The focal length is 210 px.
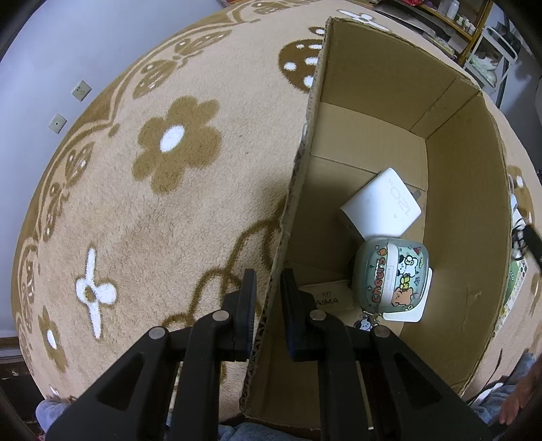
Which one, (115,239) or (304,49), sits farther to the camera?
(304,49)

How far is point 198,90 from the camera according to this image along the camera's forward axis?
8.37 inches

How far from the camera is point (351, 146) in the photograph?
18.2 centimetres

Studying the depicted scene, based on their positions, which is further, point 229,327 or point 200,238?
point 200,238

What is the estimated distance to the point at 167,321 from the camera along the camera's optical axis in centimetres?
17.1

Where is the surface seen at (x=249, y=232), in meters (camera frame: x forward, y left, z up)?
(0.180, 0.016, -0.009)

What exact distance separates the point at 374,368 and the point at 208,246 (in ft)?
0.522

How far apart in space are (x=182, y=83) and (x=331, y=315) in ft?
0.988

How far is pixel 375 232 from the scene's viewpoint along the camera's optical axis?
145mm

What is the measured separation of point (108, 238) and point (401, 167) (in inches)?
12.80

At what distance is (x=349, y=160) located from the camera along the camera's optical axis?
180mm

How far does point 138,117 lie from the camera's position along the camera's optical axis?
217mm

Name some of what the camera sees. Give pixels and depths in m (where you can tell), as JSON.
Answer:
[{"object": "rug", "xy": [152, 221], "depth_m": 0.187}, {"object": "box", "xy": [471, 237]}, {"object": "green case", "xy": [391, 276], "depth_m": 0.116}, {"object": "white card", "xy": [411, 314], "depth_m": 0.135}]

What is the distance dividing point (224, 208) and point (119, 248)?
0.129 metres

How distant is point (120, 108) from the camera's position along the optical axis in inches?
9.21

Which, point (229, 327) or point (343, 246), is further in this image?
point (343, 246)

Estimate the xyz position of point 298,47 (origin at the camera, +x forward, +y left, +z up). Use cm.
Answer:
(20.9, -4.1, 23.7)

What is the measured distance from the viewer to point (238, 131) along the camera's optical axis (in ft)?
0.640
